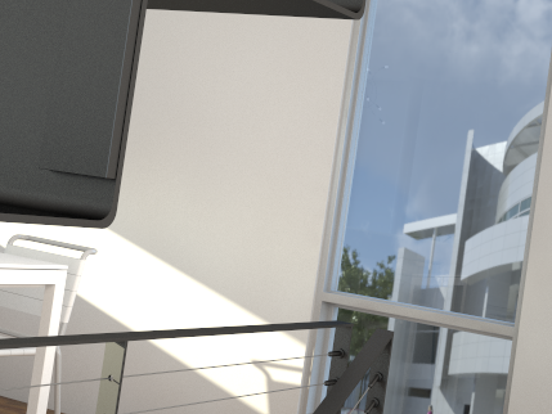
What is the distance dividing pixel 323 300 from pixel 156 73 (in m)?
1.20

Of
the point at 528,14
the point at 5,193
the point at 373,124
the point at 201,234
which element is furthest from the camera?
the point at 201,234

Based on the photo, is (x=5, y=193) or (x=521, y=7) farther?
(x=521, y=7)

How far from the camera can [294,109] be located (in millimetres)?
4324

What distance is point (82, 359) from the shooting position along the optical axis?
15.7 feet

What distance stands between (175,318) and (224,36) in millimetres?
1129

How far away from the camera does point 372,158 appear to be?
4215 mm

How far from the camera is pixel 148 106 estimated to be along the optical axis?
469 cm

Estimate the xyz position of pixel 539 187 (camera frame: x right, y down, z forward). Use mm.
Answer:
(889, -67, 3797)

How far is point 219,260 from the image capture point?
14.6ft

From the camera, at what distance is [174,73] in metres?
4.63

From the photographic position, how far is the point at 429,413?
406cm

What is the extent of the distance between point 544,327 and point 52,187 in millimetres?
3294

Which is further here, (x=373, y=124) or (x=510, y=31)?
(x=373, y=124)

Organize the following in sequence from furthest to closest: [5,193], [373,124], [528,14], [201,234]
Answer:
1. [201,234]
2. [373,124]
3. [528,14]
4. [5,193]

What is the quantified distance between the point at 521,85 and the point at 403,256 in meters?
0.75

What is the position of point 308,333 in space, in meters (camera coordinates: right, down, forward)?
(0.12, 0.47, 4.23)

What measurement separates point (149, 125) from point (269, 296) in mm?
901

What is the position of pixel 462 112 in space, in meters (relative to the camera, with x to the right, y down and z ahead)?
(0.67, -0.34, 4.03)

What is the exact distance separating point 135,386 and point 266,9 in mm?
3919

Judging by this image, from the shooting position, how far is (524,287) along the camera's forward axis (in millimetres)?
3821

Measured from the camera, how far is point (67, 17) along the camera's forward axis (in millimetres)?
647

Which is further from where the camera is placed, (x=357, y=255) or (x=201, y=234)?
(x=201, y=234)
